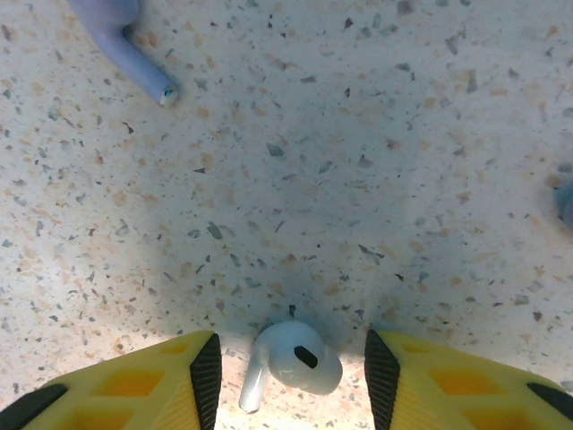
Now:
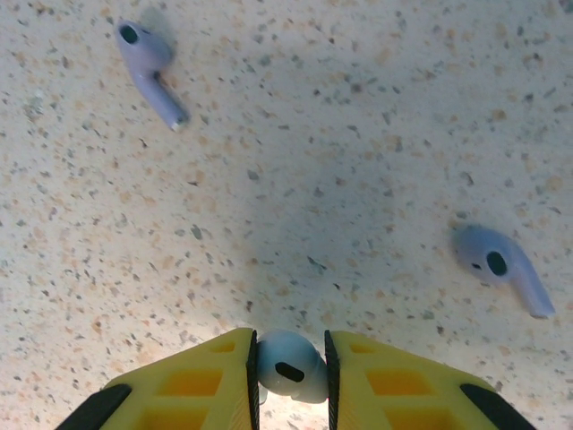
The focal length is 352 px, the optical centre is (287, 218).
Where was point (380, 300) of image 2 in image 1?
[457, 288]
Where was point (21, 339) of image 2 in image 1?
[41, 366]
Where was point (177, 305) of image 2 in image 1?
[206, 318]
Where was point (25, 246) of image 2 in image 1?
[18, 269]
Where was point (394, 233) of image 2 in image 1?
[470, 203]
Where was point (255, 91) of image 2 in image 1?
[262, 34]
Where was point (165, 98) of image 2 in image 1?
[143, 63]
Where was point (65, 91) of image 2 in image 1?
[17, 73]
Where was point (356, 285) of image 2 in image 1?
[424, 273]
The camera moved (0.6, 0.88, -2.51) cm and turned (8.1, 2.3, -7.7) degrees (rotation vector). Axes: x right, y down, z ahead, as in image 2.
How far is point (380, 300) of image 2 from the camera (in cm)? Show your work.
In image 1: (457, 288)
Lens distortion: small
With the camera's turn undone = (457, 288) rotated by (-8.1, -2.3, 7.7) degrees = (432, 362)
Parallax in y = 362 − 300 = 62 px
Pixels from centre = 362 − 218 = 144 px
Depth = (focal length × move down − pixels from centre × move ahead) ÷ parallax = (352 × 0.88 − 144 × (-2.51)) ÷ 62 = (309.76 − (-361.44)) ÷ 62 = 671.2 ÷ 62 = 10.8 cm
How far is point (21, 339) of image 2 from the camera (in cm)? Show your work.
In image 1: (41, 366)
Lens distortion: small
With the camera's turn undone = (41, 366) rotated by (-8.1, -2.3, 7.7) degrees = (-22, 394)
Parallax in y = 394 − 339 = 55 px
Pixels from centre = 394 − 218 = 176 px
Depth = (focal length × move down − pixels from centre × move ahead) ÷ parallax = (352 × 0.88 − 176 × (-2.51)) ÷ 55 = (309.76 − (-441.76)) ÷ 55 = 751.52 ÷ 55 = 13.7 cm
